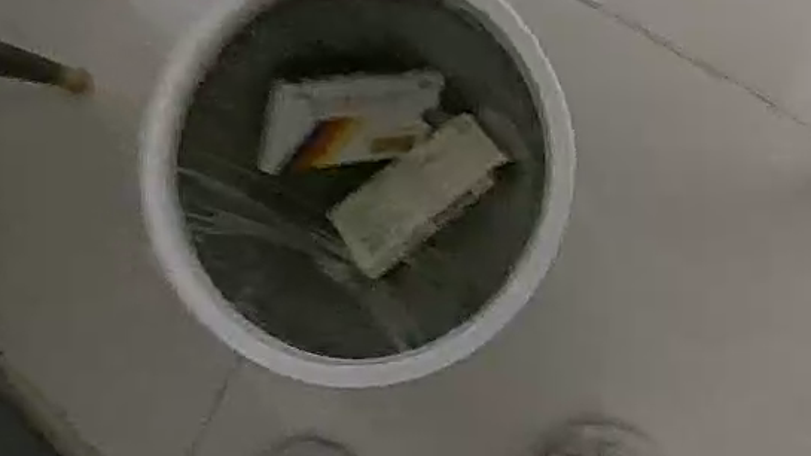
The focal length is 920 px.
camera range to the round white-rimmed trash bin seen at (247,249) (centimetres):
58.9
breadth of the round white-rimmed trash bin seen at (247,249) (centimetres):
24.7
